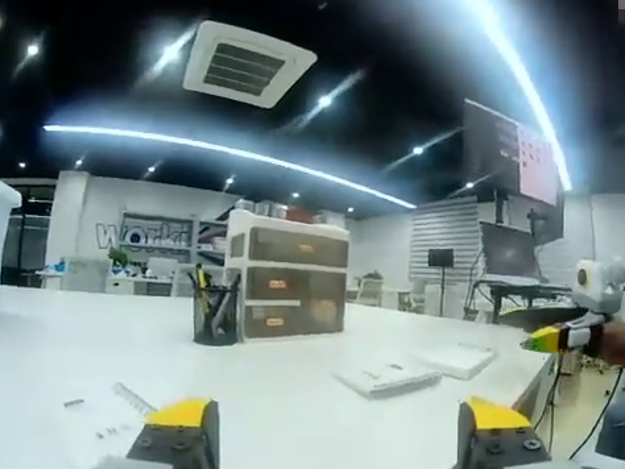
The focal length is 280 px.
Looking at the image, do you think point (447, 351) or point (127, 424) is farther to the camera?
point (447, 351)

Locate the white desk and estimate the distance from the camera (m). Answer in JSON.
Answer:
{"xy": [282, 394], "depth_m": 0.254}

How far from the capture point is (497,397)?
0.219 m

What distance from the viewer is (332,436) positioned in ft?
0.570

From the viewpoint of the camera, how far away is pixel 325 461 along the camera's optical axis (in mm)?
140

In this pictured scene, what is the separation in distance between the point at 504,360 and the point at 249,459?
43.1 centimetres

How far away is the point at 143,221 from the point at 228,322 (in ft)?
16.870

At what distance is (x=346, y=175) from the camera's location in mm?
4788

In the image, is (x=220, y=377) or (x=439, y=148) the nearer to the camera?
(x=220, y=377)

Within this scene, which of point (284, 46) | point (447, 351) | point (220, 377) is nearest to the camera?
point (220, 377)

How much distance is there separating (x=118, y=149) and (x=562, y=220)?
5597mm

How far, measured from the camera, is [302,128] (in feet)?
11.397

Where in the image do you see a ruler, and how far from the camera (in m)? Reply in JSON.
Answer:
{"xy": [129, 398], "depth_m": 0.167}

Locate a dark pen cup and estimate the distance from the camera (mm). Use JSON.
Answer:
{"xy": [216, 318], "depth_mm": 444}

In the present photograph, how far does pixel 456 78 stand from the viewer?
2.144 meters

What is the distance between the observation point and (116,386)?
0.179 metres

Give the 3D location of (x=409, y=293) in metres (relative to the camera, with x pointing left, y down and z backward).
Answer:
(-1.651, 0.983, -4.467)

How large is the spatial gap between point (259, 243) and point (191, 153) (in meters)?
4.322

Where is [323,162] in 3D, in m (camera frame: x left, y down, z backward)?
(-0.165, -1.162, -4.391)

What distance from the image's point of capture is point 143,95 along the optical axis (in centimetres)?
251.7
